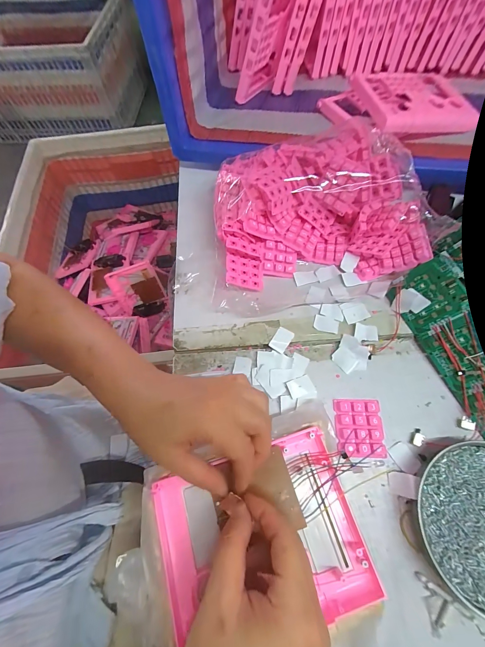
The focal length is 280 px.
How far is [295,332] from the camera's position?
33.8 centimetres

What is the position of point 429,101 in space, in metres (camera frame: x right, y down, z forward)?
(0.275, -0.326, 0.406)

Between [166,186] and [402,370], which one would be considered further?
[166,186]

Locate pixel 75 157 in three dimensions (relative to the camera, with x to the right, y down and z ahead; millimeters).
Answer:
(-592, -587, 979)

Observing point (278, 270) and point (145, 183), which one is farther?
point (145, 183)

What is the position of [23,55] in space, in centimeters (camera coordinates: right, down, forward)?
(-95.9, -117.1, 120.7)

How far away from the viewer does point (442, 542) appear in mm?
249

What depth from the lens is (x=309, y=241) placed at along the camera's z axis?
37.0 centimetres

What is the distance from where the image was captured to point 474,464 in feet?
0.895

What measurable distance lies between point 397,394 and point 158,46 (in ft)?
1.654

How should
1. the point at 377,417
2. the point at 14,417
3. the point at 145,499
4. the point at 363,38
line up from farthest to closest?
the point at 363,38
the point at 377,417
the point at 145,499
the point at 14,417

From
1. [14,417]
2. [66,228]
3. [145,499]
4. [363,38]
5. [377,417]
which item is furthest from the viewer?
[66,228]

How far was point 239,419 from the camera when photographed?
225 mm

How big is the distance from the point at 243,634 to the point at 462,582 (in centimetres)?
21.0

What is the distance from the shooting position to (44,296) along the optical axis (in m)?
0.286

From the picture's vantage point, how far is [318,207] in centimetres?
37.5

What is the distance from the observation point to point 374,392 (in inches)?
12.48

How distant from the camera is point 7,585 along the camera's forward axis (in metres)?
0.173

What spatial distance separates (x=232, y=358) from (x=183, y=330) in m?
0.070

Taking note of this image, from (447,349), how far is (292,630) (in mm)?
295

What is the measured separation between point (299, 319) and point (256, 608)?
10.24 inches

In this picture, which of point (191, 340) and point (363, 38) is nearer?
point (191, 340)

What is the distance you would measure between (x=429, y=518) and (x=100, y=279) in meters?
0.958
